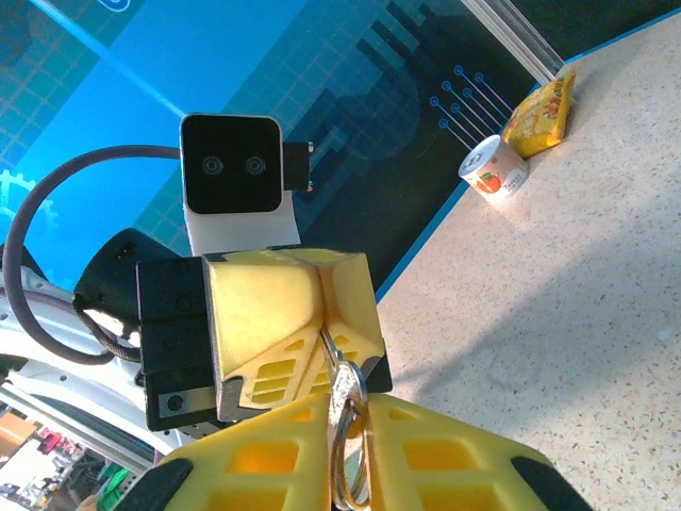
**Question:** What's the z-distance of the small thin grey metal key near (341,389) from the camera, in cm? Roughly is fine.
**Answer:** The camera is 9 centimeters from the small thin grey metal key near (341,389).

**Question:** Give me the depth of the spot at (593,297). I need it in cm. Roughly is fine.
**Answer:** The depth is 34 centimeters.

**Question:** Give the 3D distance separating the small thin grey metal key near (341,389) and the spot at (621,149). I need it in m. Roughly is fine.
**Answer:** About 0.48 meters.

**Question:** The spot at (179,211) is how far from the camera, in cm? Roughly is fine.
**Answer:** I'd estimate 70 centimeters.

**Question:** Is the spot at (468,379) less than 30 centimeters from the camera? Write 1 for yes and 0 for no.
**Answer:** 0

